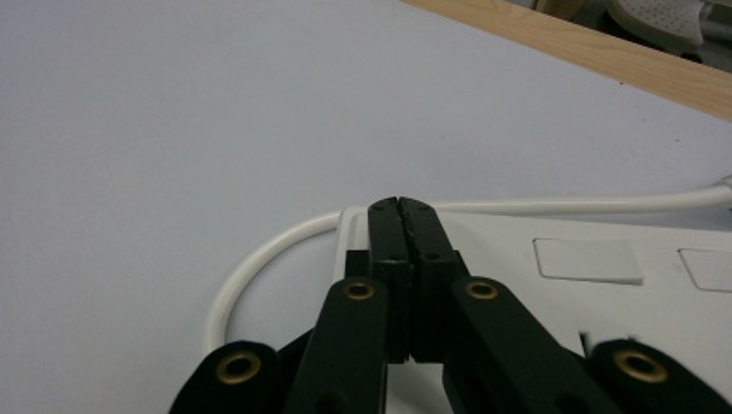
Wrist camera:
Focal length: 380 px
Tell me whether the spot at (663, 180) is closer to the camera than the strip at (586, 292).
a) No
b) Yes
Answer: a)
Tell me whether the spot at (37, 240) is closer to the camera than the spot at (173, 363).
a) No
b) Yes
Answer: a)
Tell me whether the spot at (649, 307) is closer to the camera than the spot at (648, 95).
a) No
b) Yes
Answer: b)
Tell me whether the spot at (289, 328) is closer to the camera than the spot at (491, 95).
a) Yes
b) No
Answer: a)
